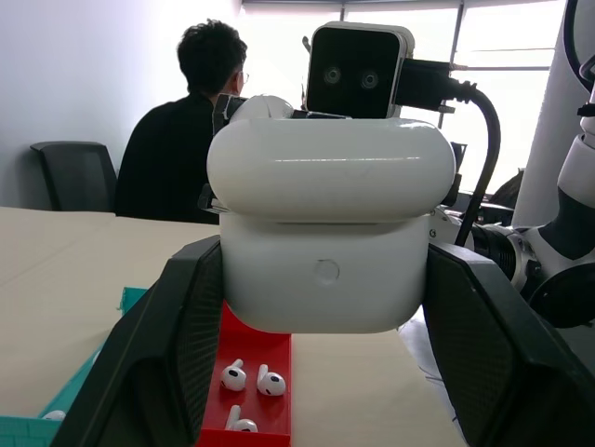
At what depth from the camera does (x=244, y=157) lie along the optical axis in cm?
7.7

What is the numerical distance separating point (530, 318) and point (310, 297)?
0.04 meters

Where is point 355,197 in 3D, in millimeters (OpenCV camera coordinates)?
(12, -6, 75)

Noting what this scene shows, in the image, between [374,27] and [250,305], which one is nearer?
[250,305]

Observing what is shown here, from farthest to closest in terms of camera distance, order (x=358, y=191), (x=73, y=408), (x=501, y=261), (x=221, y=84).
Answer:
(x=221, y=84) > (x=501, y=261) > (x=358, y=191) > (x=73, y=408)

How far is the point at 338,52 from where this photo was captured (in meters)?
0.17

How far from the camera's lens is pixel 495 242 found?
264 millimetres

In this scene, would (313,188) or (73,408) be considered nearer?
(73,408)

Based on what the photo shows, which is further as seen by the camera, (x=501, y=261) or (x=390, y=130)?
(x=501, y=261)

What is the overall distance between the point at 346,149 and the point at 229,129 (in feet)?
0.09

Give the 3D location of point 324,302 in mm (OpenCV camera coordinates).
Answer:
(7, 18, 86)

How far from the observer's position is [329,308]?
0.285 ft

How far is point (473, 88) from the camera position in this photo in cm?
15.7

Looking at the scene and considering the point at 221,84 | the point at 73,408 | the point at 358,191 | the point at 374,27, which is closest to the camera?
the point at 73,408

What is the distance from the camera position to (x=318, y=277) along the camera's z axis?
0.279ft

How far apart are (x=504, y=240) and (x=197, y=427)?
0.26m

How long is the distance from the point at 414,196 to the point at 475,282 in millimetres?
21

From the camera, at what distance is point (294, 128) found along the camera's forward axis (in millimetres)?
80

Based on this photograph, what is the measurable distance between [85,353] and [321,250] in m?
0.30

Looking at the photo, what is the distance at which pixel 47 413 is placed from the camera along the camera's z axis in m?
0.24

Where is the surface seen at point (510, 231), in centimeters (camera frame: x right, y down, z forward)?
(16.7, 0.4, 28.3)

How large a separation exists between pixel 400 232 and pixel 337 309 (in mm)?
23

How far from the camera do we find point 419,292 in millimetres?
88
